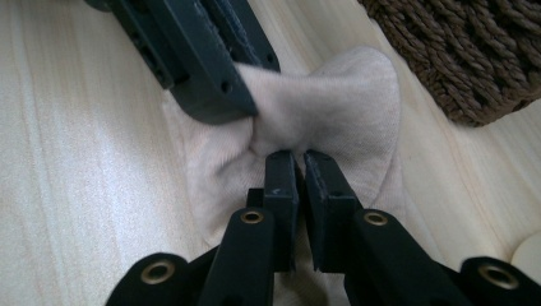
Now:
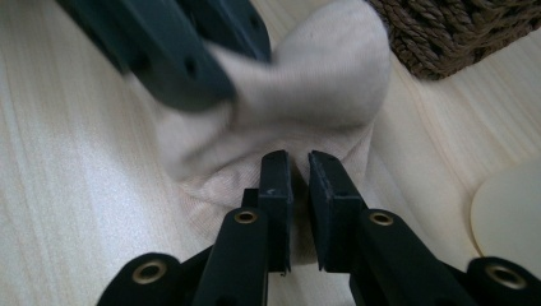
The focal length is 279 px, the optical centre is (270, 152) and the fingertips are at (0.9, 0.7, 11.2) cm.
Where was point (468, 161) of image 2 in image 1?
[505, 214]
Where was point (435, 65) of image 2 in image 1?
[477, 114]
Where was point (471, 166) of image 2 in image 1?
[507, 220]
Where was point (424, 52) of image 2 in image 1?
[466, 100]
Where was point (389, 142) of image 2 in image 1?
[425, 189]
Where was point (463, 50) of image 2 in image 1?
[511, 104]
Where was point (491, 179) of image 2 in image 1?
[530, 237]
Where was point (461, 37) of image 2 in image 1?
[512, 93]
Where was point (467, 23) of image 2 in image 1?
[521, 80]
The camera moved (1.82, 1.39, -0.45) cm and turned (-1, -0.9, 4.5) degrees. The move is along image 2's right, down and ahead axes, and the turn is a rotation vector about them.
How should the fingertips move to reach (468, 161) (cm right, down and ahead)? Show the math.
In image 1: (505, 214)
Lens distortion: small
With the camera's turn undone = (505, 214) rotated by (1, 0.9, -4.5) degrees = (516, 191)
Parallax in x = 516 - 468 = 48 px
Pixels from centre = 516 - 270 = 246 px
Depth = (focal length * move right - pixels from centre * move ahead) / parallax = (279 * 1.82 - 246 * (-0.45)) / 48 = (507.78 - (-110.7)) / 48 = 618.48 / 48 = 12.9 cm
Right of the camera = (x - centre x) * depth / focal length = (468 - 270) * 12.9 / 279 = 9.2 cm
Down from the camera = (y - centre y) * depth / focal length = (161 - 152) * 12.9 / 279 = 0.4 cm
Offset = (right, down, depth) - fingertips = (9.2, 0.4, 12.9) - (0.9, 0.7, 11.2) = (8.3, -0.3, 1.7) cm
Between the fingers? no
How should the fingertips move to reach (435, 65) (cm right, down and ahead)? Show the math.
In image 1: (477, 114)
Lens distortion: small
With the camera's turn undone = (477, 114) rotated by (1, 0.9, -4.5) degrees = (481, 92)
Parallax in x = 481 - 435 = 46 px
Pixels from centre = 481 - 270 = 211 px
Depth = (focal length * move right - pixels from centre * move ahead) / parallax = (279 * 1.82 - 211 * (-0.45)) / 46 = (507.78 - (-94.95)) / 46 = 602.73 / 46 = 13.1 cm
Right of the camera ≈ 7.9 cm
Down from the camera ≈ -4.2 cm
Offset = (right, down, depth) - fingertips = (7.9, -4.2, 13.1) - (0.9, 0.7, 11.2) = (7.0, -4.9, 1.9) cm
Between the fingers? no
